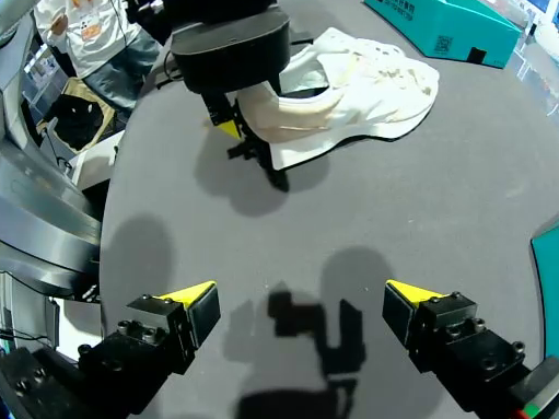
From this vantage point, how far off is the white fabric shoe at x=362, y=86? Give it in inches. 7.8 inches.
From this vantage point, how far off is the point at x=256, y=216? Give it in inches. 9.9 inches.
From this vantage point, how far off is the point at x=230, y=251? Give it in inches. 9.5 inches.
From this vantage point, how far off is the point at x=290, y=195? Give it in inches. 10.1 inches.
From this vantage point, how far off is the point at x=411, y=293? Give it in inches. 3.3 inches.
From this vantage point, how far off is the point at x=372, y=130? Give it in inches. 9.9 inches.
